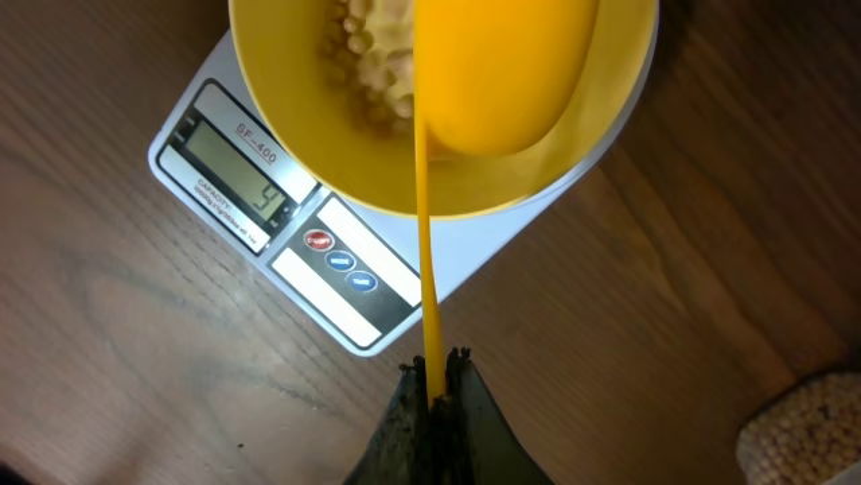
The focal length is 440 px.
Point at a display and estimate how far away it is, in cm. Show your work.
Pixel: (207, 146)
Edge pixels: (194, 133), (275, 208)
Apparent span = sqrt((275 - 194)^2 + (208 - 133)^2) = 110 px
Actual span ≈ 5.0 cm
Depth = focal length * actual span / apparent span = 440 * 5.0 / 110 = 20.0 cm
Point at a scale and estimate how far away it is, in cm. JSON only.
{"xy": [332, 249], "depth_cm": 21.1}
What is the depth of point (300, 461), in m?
0.272
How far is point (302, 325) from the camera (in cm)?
24.5
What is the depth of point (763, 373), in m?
0.232
